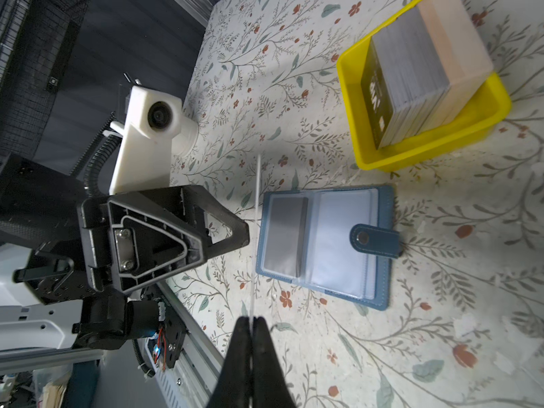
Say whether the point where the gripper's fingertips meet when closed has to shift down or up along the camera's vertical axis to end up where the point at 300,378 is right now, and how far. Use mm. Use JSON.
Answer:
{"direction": "down", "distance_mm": 116}

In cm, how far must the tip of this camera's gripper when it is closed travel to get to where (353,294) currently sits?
14.6

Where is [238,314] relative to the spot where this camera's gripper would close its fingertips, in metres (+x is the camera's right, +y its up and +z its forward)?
(-0.041, -0.093, 0.221)

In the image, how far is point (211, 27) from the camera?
632 mm

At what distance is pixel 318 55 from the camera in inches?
12.81

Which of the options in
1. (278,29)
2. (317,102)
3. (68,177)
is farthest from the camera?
(278,29)

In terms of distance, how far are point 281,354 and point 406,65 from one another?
0.936 ft

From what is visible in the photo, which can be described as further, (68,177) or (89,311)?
(89,311)

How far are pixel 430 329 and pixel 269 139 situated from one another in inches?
11.02

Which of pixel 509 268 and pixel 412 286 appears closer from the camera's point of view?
pixel 509 268

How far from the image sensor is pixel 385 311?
0.204 m

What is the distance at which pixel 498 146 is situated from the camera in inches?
7.14

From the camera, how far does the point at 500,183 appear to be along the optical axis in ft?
0.577

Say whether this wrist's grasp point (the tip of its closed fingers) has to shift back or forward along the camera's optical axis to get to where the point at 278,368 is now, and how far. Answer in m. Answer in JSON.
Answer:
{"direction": "back", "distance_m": 0.026}

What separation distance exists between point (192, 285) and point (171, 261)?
30.0 cm

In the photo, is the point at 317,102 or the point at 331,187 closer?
the point at 331,187

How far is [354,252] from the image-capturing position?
0.222m

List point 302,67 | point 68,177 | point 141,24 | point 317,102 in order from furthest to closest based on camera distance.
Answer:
point 141,24
point 302,67
point 317,102
point 68,177

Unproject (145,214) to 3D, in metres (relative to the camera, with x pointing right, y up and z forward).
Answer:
(-0.082, -0.006, 0.142)

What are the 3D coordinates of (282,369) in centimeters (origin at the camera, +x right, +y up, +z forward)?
(1.0, -16.8, 25.4)

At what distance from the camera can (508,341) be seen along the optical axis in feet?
0.517

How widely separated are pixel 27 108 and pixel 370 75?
2.227 feet

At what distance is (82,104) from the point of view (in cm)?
53.5

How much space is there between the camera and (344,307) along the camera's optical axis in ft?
0.744

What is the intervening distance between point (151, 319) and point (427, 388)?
1.381ft

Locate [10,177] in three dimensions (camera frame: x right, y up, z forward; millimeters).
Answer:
(-193, 18, 153)

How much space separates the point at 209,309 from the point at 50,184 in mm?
266
